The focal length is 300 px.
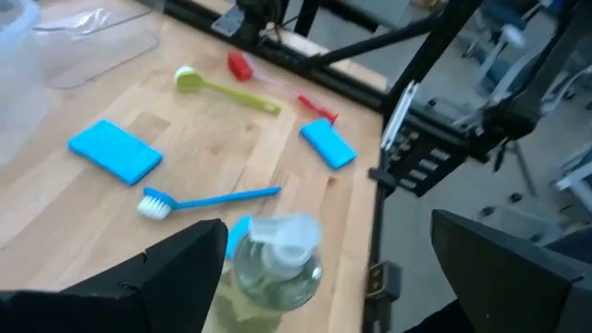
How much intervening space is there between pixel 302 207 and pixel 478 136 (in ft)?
1.66

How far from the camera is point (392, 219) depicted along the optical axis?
163.1cm

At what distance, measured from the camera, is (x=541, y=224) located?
2.02 m

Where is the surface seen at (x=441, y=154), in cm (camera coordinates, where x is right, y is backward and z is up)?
(35.7, -74.2, 3.9)

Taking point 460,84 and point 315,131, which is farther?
point 460,84

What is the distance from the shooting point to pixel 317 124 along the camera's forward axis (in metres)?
0.59

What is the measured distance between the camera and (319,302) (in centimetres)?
39.3

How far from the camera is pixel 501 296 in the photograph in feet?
0.24

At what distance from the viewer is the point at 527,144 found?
8.946 ft

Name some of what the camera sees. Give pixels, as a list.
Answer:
- bottle (277, 268)

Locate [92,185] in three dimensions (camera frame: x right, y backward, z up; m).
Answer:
(-0.269, -0.387, -0.021)

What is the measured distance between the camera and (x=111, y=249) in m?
0.35

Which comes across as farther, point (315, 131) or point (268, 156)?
point (315, 131)

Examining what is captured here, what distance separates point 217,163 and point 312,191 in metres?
0.16

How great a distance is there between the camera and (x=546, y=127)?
3065 millimetres

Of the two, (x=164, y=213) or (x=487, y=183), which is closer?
(x=164, y=213)

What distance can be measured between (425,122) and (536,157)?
2606 millimetres

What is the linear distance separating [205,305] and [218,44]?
0.68m
